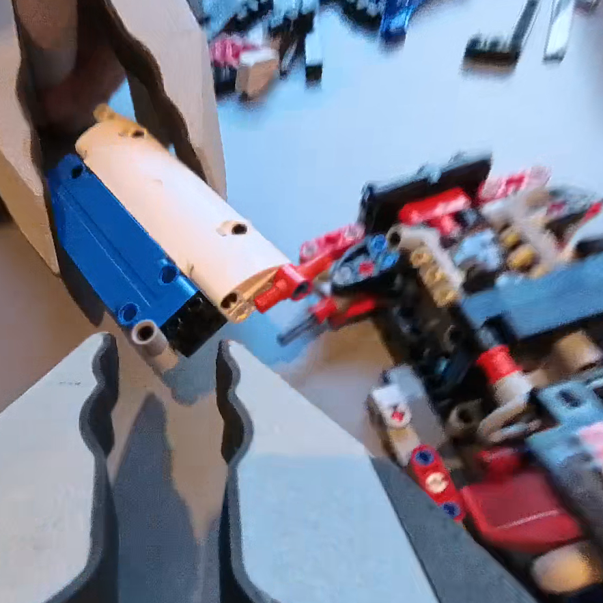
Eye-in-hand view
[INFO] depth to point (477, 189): 223 mm
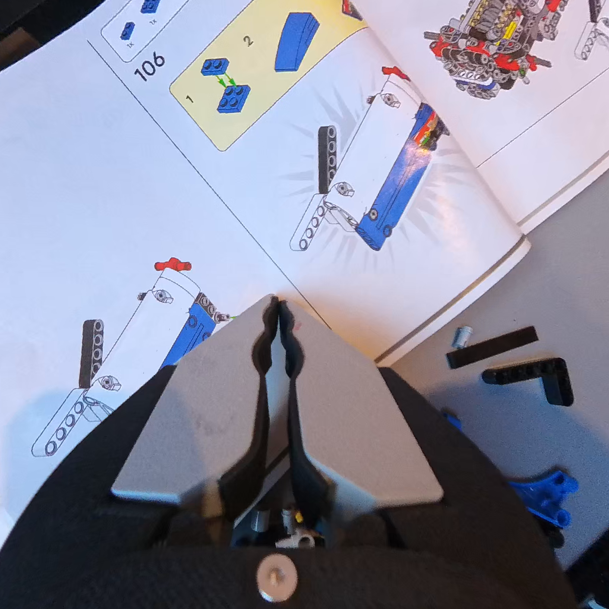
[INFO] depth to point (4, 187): 132 mm
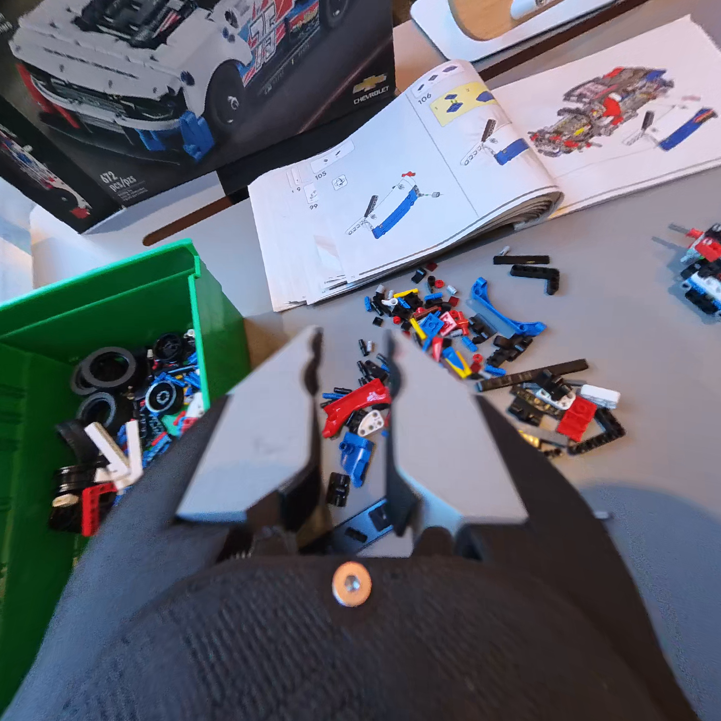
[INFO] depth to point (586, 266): 292 mm
